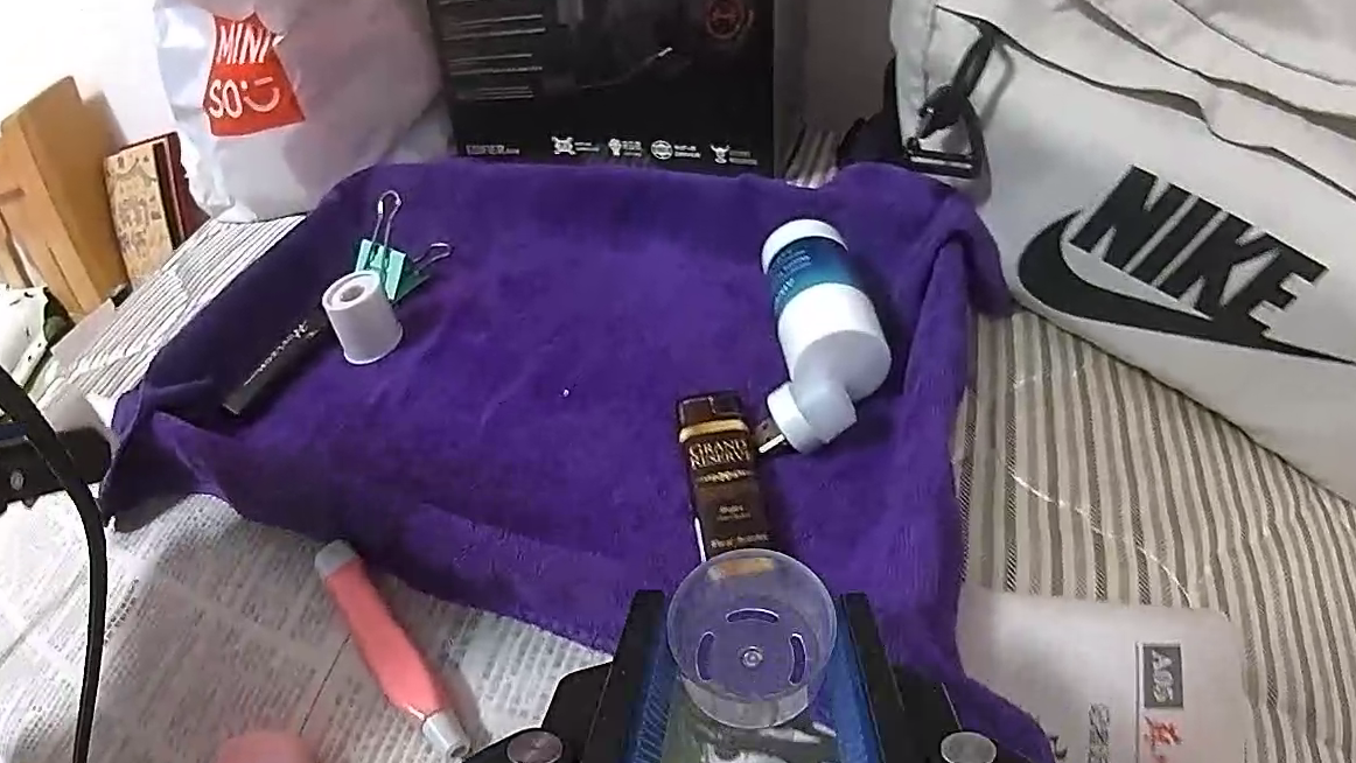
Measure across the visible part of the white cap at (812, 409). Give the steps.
True size: about 2.4 cm
Endpoints: (780, 431), (843, 389)
Size in the image = sqrt((843 - 780)^2 + (431 - 389)^2) = 76 px
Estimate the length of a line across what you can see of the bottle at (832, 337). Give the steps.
True size: about 3.7 cm
Endpoints: (778, 336), (885, 339)
Size in the image = sqrt((885 - 778)^2 + (339 - 336)^2) = 107 px
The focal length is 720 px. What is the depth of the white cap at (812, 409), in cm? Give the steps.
Depth = focal length * true size / size in the image = 720 * 2.4 / 76 = 22.7 cm
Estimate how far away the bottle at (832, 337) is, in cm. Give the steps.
Depth = focal length * true size / size in the image = 720 * 3.7 / 107 = 24.9 cm
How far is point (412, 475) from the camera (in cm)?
24.2
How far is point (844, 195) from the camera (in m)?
0.305
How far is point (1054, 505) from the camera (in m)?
0.232
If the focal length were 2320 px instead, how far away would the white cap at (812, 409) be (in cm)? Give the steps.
Depth = focal length * true size / size in the image = 2320 * 2.4 / 76 = 73.3 cm
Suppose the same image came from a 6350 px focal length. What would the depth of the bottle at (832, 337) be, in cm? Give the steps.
Depth = focal length * true size / size in the image = 6350 * 3.7 / 107 = 219.6 cm
